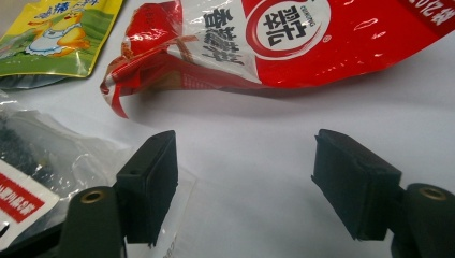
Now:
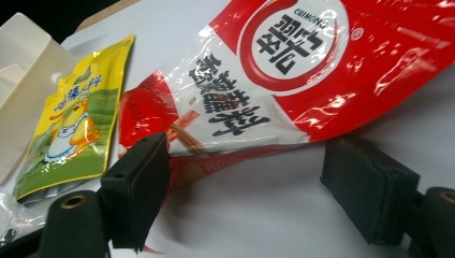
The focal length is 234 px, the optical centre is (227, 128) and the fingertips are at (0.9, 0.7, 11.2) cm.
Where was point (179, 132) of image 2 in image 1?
[179, 42]
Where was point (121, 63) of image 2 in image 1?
out of view
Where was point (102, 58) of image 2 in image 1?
out of view
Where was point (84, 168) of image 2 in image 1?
[69, 67]
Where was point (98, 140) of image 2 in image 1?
[87, 49]
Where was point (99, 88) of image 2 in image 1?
[95, 8]
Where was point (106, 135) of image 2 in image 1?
[96, 48]
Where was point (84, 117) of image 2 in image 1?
[76, 27]
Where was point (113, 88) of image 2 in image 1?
[108, 13]
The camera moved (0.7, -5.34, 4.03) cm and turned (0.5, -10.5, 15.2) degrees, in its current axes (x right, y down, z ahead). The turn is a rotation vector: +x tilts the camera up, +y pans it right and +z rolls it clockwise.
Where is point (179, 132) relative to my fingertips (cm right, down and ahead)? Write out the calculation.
In image 1: (179, 42)
Lens distortion: small
Corrected for the turn = (179, 42) rotated by (-0.5, 10.5, -15.2) degrees = (202, 56)
Parallax in y = 56 - 132 = -76 px
Pixels from centre = 56 - 128 = -72 px
Depth = (focal length * move down - pixels from centre * move ahead) / parallax = (234 * (-5.34) - (-72) * 4.03) / (-76) = (-1249.56 - (-290.16)) / (-76) = -959.4 / (-76) = 12.6 cm
Right of the camera = (x - centre x) * depth / focal length = (179 - 227) * 12.6 / 234 = -2.6 cm
Down from the camera = (y - centre y) * depth / focal length = (132 - 128) * 12.6 / 234 = 0.2 cm
From the fingertips = (right, down, depth) - fingertips = (-2.6, 0.2, 12.6) - (0.9, 0.7, 11.2) = (-3.5, -0.5, 1.4) cm
Would the fingertips close on that exact spot? maybe
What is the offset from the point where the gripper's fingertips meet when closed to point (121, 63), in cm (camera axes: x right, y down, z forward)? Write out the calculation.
In image 1: out of view, so can't triangulate
Depth ~ 26.8 cm
Right of the camera = (x - centre x) * depth / focal length = (121 - 227) * 26.8 / 234 = -12.1 cm
Down from the camera = (y - centre y) * depth / focal length = (63 - 128) * 26.8 / 234 = -7.4 cm
From the fingertips = (right, down, depth) - fingertips = (-12.1, -7.4, 26.8) - (0.9, 0.7, 11.2) = (-13.0, -8.1, 15.6) cm
Would the fingertips close on that exact spot? no
